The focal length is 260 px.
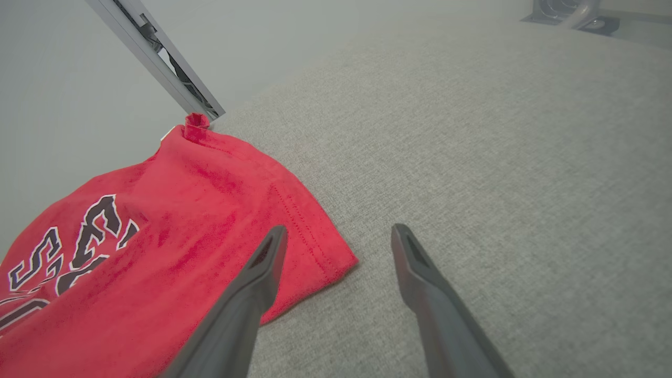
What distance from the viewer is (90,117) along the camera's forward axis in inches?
20.45

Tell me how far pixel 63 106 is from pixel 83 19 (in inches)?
6.88

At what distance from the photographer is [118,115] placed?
0.537 meters

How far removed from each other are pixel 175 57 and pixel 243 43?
0.149 m

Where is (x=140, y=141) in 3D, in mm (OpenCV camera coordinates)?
(-445, -155, 583)

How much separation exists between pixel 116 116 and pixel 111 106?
21 mm

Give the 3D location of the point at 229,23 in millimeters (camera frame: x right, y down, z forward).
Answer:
(-219, -384, 525)

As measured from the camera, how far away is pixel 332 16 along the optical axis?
0.580 meters

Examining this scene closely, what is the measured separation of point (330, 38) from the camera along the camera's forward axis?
605 mm

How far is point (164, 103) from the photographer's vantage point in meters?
0.560

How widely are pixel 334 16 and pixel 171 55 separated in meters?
0.355

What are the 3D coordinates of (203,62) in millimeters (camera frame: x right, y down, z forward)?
(-285, -317, 550)

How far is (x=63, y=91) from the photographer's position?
18.84 inches

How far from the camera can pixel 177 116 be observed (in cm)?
58.3

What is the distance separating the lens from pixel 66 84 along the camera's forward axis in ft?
1.557

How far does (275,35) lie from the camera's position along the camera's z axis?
0.566 meters

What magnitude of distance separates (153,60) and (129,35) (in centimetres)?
4.9

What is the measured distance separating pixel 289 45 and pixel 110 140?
1.482ft
